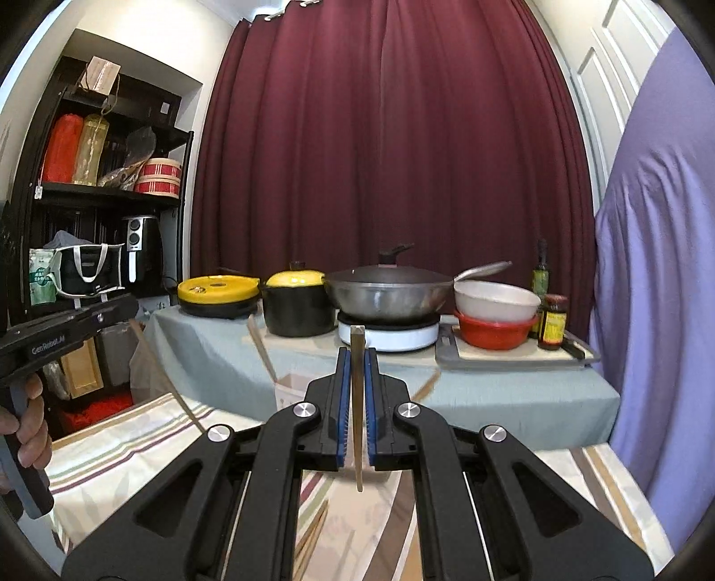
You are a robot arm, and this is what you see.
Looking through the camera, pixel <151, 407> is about 46.5 centimetres away.
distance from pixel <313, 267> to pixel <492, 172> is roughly 80.7 centimetres
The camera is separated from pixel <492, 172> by 86.9 centimetres.
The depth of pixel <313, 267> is 114.1 centimetres.
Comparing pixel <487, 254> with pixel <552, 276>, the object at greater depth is pixel <487, 254>.
